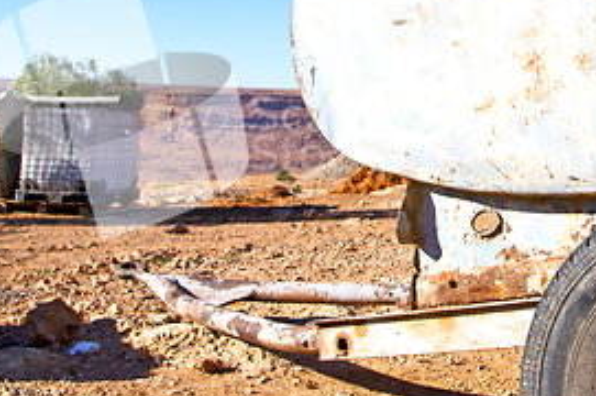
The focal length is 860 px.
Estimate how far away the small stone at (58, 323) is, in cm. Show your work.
Endpoints: (25, 320), (83, 320)
Physical size ≈ 33.5 cm
Size in the image = 83 - 25 = 58 px
Depth = focal length * physical size / size in the image = 860 * 33.5 / 58 = 496.7 cm
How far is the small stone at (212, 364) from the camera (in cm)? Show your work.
Endpoints: (193, 367), (230, 367)
Physical size ≈ 19.3 cm
Size in the image = 230 - 193 = 37 px
Depth = focal length * physical size / size in the image = 860 * 19.3 / 37 = 448.6 cm
